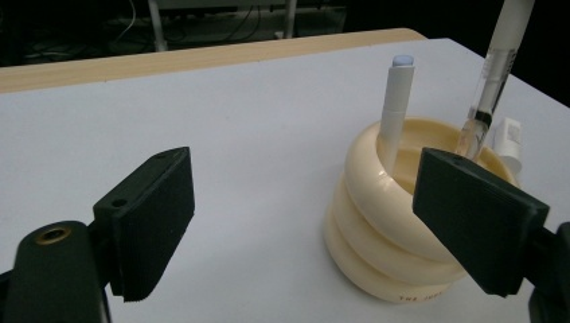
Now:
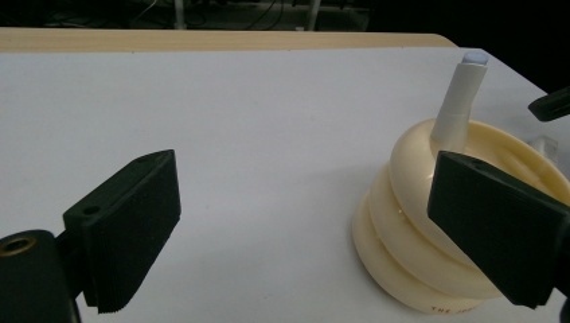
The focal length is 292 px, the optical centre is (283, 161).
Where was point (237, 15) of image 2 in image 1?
[216, 27]
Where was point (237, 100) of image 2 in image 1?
[208, 116]
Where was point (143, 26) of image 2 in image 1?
[123, 47]
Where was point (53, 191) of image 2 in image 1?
[30, 225]
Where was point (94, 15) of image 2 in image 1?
[74, 41]
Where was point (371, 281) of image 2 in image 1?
[345, 279]
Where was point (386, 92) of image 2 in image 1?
[355, 91]
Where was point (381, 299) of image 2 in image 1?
[355, 295]
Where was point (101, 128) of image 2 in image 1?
[76, 158]
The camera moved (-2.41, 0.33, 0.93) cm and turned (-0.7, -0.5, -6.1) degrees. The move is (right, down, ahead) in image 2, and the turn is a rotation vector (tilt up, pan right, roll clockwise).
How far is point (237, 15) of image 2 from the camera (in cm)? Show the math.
Match in image 1: (216, 27)
Lens distortion: small
Corrected for the turn = (216, 27) rotated by (0.7, 0.5, 6.1) degrees = (233, 17)
Parallax in x = 233 - 237 = -4 px, too small to triangulate
Depth: about 182.0 cm
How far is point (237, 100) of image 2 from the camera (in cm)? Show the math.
Match in image 1: (208, 116)
Lens distortion: small
Corrected for the turn = (208, 116) rotated by (0.7, 0.5, 6.1) degrees = (216, 105)
Parallax in x = 216 - 237 = -21 px
Pixels from centre = 216 - 283 = -67 px
Depth = (focal length * move right - pixels from centre * move ahead) / parallax = (292 * (-2.41) - (-67) * 0.93) / (-21) = (-703.72 - (-62.31)) / (-21) = -641.41 / (-21) = 30.5 cm
